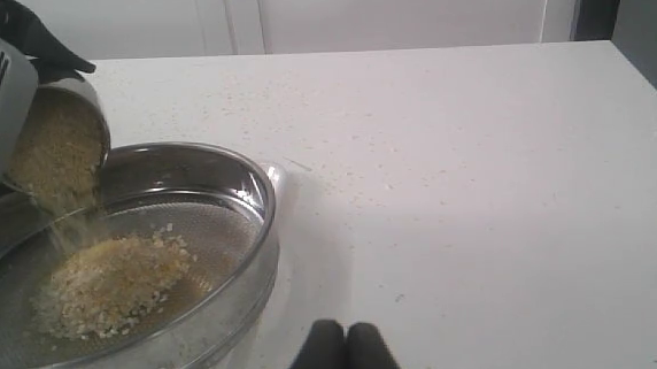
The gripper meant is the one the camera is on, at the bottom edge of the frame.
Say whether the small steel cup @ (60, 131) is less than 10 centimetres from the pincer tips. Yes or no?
no
